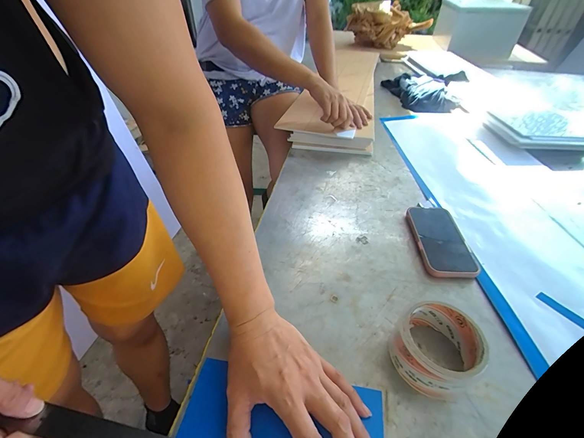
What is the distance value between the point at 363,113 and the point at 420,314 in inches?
22.03

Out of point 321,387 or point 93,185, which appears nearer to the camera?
point 321,387

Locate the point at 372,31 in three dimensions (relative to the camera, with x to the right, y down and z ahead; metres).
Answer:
(0.403, -0.943, 1.417)

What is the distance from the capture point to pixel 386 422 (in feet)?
0.947

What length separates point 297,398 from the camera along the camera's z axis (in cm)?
26.3

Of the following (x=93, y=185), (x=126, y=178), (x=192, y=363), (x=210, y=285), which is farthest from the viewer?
(x=210, y=285)

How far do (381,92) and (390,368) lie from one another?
1033 millimetres

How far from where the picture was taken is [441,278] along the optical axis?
416mm

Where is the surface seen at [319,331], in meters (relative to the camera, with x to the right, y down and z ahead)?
(0.035, 0.143, 0.358)

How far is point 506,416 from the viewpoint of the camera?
29.2 centimetres

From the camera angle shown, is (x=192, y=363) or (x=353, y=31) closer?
(x=192, y=363)

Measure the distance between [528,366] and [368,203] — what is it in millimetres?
325

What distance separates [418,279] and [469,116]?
68.9 centimetres

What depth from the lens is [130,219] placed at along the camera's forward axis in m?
0.488

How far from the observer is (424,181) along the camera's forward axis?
0.614 metres

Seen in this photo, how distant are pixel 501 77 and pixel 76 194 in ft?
5.507

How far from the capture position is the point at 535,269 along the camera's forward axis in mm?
426

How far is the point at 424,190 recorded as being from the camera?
23.11 inches

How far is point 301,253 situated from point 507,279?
30.4 centimetres

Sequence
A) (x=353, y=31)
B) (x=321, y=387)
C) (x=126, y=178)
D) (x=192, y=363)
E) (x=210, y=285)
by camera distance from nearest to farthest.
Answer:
(x=321, y=387), (x=126, y=178), (x=192, y=363), (x=210, y=285), (x=353, y=31)

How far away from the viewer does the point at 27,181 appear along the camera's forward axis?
1.126ft

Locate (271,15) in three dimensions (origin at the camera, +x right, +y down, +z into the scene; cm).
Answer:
(-6.0, -59.1, 82.1)

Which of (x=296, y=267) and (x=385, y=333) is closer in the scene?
(x=385, y=333)
